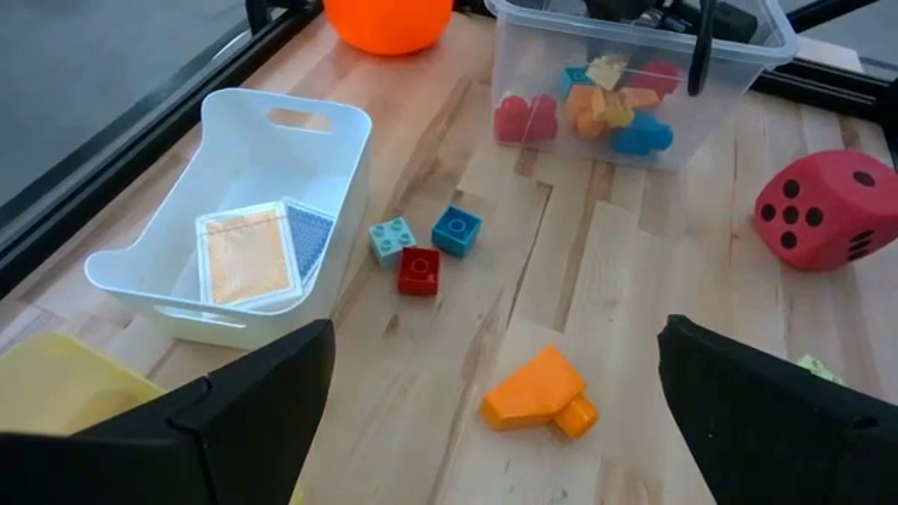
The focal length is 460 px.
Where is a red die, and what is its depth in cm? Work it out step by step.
Pixel: (828, 202)
Edges: (826, 152), (826, 270)
Size in pixels = 270 − 152 = 118 px
Real size ≈ 10.3 cm
Distance = focal length × real size / size in pixels = 460 × 10.3 / 118 = 40.2 cm
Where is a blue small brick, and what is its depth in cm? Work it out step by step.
Pixel: (456, 229)
Edges: (445, 251), (465, 211)
Size in pixels = √((465 − 445)² + (251 − 211)²) = 45 px
Real size ≈ 3.9 cm
Distance = focal length × real size / size in pixels = 460 × 3.9 / 45 = 39.9 cm
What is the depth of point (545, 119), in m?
0.451
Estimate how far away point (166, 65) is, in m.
2.018
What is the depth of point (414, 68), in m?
0.545
